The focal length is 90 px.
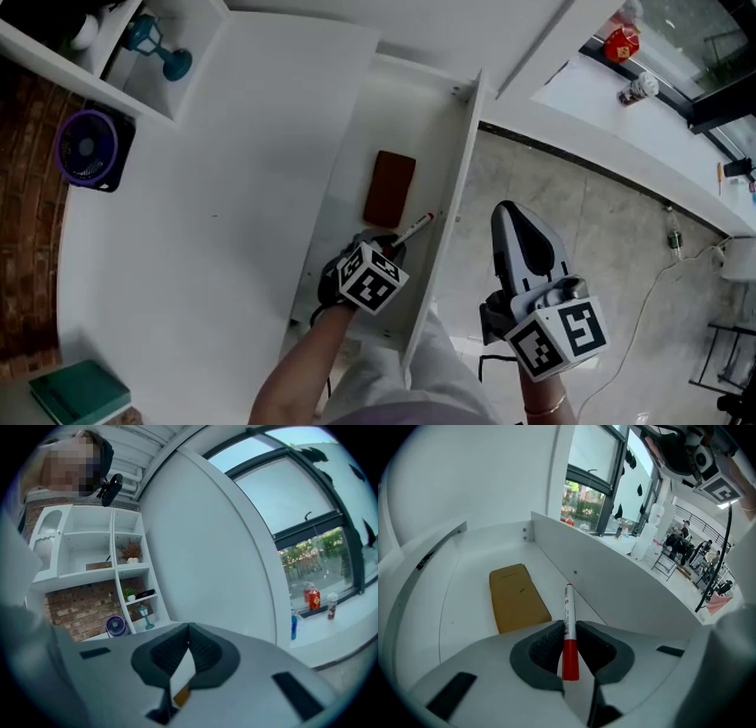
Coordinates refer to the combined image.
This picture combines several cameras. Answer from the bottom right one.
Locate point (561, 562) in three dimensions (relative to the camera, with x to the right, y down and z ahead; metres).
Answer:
(-0.011, -0.032, 0.201)

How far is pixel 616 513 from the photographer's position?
1.37 m

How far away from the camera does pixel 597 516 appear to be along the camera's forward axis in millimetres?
1208

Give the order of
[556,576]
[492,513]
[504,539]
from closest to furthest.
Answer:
[556,576]
[504,539]
[492,513]

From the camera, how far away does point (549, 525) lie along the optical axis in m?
0.20

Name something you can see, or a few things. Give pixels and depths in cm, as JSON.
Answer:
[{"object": "marker", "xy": [567, 609], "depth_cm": 12.2}]

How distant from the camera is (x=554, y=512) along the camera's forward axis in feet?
1.64

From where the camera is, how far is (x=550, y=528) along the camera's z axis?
19.9cm

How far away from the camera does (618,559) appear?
9.4 cm

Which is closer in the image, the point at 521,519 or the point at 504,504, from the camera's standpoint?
the point at 504,504

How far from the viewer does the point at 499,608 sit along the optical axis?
0.358 ft

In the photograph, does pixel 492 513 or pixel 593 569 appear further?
pixel 492 513

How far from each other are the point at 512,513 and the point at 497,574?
407mm

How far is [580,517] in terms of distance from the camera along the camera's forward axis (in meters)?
1.06

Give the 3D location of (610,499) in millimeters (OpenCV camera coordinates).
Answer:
(603, -1080, 993)

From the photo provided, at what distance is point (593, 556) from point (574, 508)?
1107 mm

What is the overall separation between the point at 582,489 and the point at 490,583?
121.6 cm

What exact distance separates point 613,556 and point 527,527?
0.31m
